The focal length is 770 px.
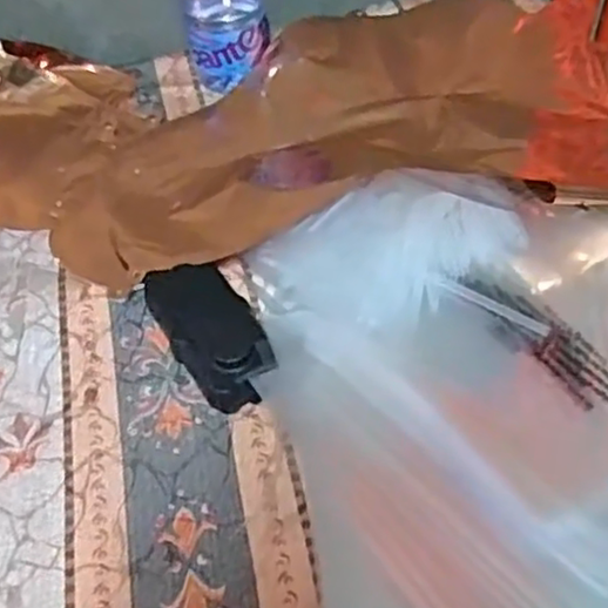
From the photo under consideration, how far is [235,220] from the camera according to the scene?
504 mm

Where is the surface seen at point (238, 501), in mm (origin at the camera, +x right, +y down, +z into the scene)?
(-35, 105, 411)

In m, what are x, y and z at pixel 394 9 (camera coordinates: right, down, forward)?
(0.079, -0.255, 0.663)

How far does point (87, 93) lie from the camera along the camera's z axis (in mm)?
625

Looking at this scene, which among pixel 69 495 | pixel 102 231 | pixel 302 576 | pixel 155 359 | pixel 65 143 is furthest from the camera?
pixel 65 143

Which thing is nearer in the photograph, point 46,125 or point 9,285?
point 9,285

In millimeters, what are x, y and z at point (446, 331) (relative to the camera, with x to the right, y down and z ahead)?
(81, 16, 441)

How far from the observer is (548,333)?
0.426 meters

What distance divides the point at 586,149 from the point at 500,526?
0.280 meters

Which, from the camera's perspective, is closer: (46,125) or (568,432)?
(568,432)

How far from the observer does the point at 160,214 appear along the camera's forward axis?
0.534 meters

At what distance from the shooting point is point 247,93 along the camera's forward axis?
607mm

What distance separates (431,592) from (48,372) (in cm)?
26.3

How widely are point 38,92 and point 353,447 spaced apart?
0.415 metres

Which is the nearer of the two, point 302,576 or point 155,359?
point 302,576

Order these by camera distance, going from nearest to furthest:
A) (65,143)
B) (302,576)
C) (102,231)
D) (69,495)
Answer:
(302,576)
(69,495)
(102,231)
(65,143)

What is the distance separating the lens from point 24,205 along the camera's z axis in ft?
1.838

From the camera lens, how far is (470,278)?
462mm

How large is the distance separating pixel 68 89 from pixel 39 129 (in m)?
0.046

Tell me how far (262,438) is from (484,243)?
181 mm

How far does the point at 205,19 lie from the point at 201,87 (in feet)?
0.199

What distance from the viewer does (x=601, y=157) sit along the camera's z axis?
1.684 feet

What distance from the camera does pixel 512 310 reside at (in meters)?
0.440
